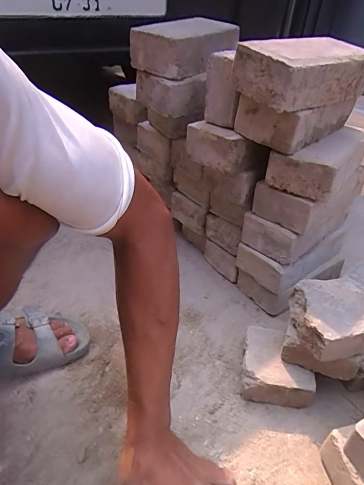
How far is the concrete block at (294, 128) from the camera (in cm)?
57.0
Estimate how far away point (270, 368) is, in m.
0.53
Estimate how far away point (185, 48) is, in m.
0.62
